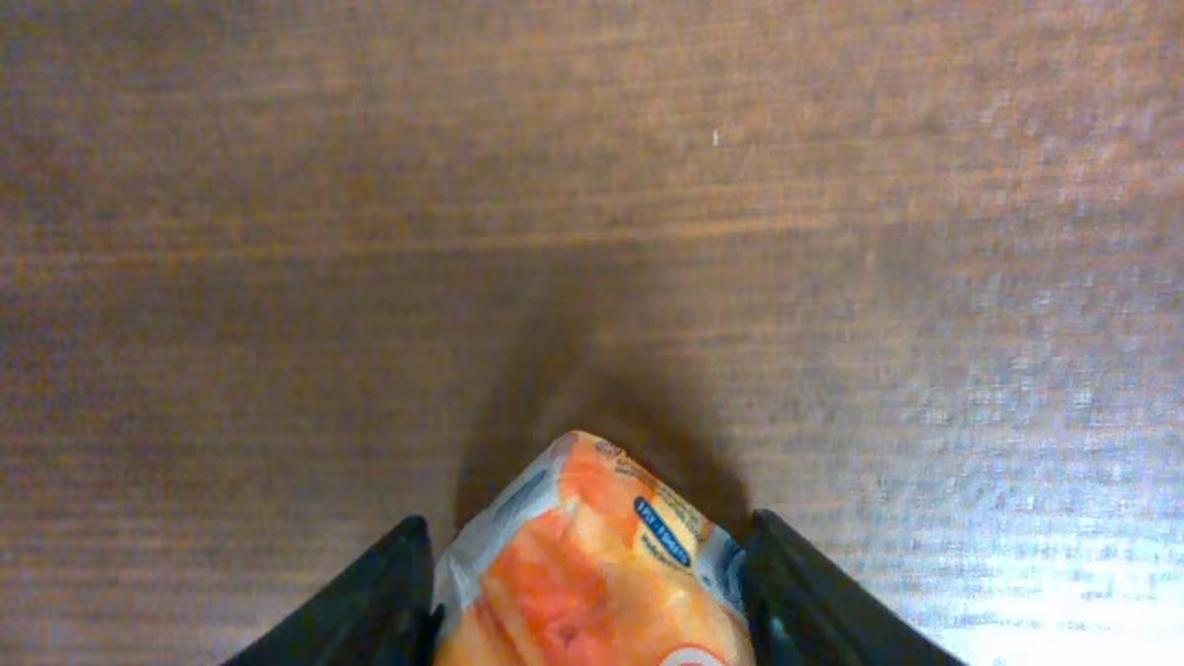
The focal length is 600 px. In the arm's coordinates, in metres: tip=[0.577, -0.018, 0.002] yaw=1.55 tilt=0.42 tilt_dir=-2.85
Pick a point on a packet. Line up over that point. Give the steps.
Packet: at (589, 570)
Going straight down, the gripper lands at: (588, 546)
Gap right in the image ≈ 0.004 m
Gap up in the image ≈ 0.005 m, ignoring height (the point only appears below the landing spot because of the viewpoint)
Image right, in the arm's axes = (cos(yaw), sin(yaw)) = (cos(1.55), sin(1.55)) = (0.021, 1.000)
Image up, in the arm's axes = (-sin(yaw), cos(yaw)) = (-1.000, 0.021)
Move = gap right · image right + gap up · image up = 0.004 · (0.021, 1.000) + 0.005 · (-1.000, 0.021) = (-0.005, 0.004) m
Target = tip + move = (0.577, -0.018) + (-0.005, 0.004) = (0.572, -0.014) m
Distance to move = √((-0.005)² + 0.004²) = 0.006 m
Lined up before moving (within 0.02 m)? 0.006 < 0.02, so yes
